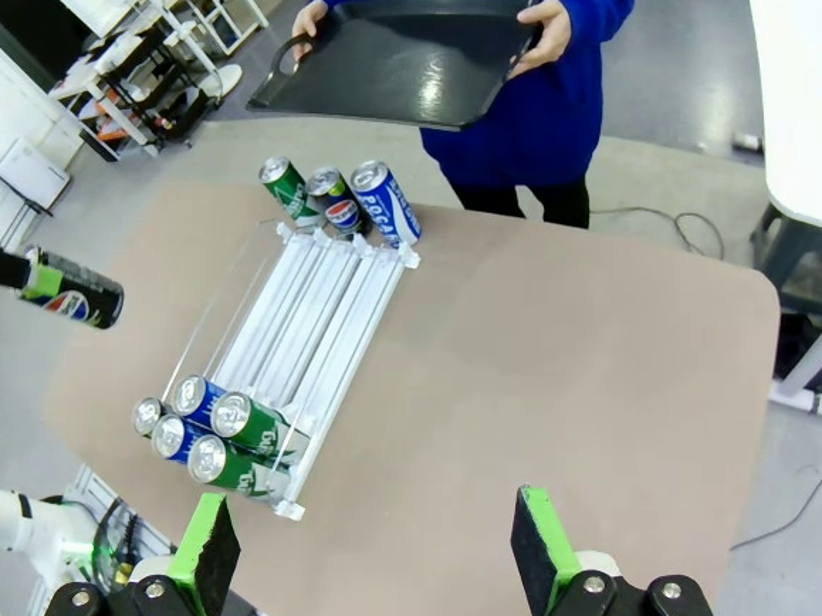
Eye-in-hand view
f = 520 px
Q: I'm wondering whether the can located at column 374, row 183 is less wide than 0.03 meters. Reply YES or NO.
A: NO.
